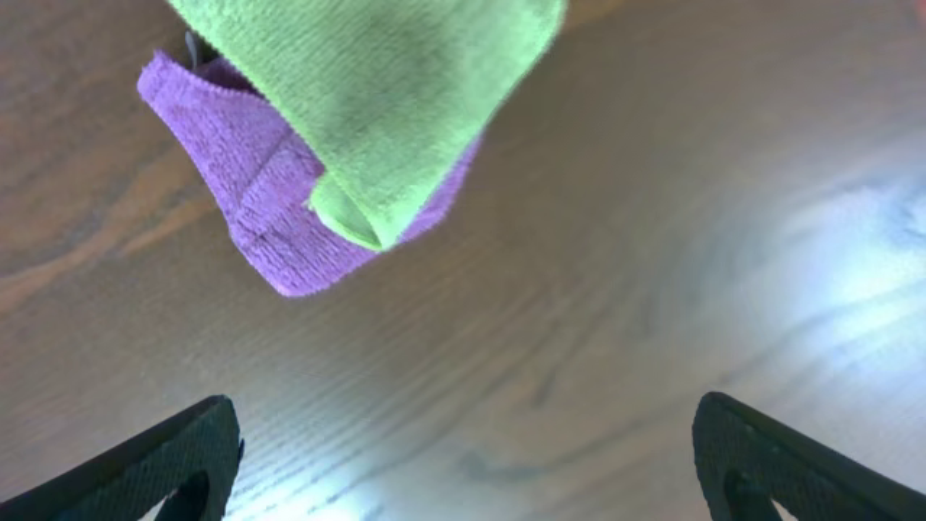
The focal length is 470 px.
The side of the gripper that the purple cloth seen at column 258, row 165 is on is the left.
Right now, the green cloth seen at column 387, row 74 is fifteen centimetres from the gripper tips.
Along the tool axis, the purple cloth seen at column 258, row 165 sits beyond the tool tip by sixteen centimetres.
